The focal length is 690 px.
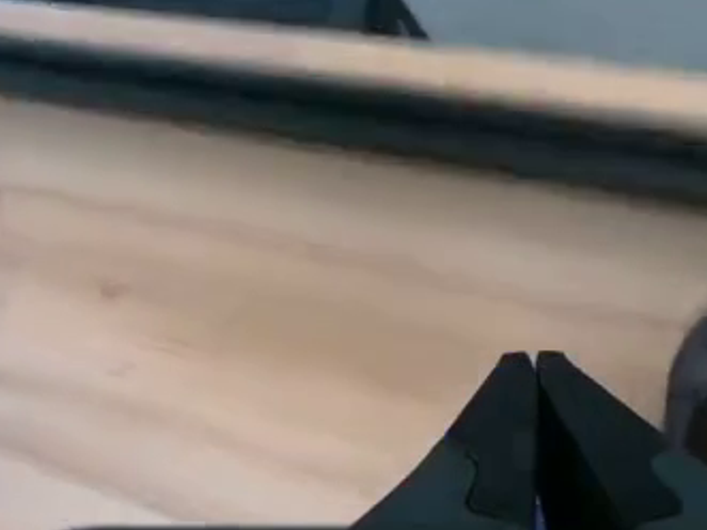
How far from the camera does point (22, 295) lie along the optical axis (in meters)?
0.289

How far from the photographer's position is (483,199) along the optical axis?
217 millimetres

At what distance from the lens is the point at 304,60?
24.2 centimetres

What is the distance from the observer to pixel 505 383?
0.089 m

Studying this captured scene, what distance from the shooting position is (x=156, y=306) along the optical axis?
0.262 meters

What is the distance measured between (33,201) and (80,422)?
90 mm

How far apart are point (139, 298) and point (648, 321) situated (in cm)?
17.8

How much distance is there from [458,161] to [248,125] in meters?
0.078

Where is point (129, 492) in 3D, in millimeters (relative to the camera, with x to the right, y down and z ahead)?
(-75, 78, 253)

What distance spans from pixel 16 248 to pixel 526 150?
0.671 ft

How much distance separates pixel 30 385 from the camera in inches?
11.00

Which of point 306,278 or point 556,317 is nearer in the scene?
point 556,317

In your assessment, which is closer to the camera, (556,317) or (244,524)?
(556,317)

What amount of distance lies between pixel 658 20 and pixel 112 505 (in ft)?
3.299

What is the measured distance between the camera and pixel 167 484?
9.75 inches

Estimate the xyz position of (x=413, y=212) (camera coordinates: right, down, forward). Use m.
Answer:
(0.020, -0.017, 0.226)

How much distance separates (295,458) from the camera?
9.03 inches

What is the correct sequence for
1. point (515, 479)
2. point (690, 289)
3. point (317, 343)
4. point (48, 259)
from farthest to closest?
point (48, 259) → point (317, 343) → point (690, 289) → point (515, 479)

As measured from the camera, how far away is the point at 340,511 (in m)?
0.220

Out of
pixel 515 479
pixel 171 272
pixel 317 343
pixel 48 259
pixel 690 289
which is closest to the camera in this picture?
pixel 515 479

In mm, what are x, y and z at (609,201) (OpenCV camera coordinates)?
(78, -19, 200)

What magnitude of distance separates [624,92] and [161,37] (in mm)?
169
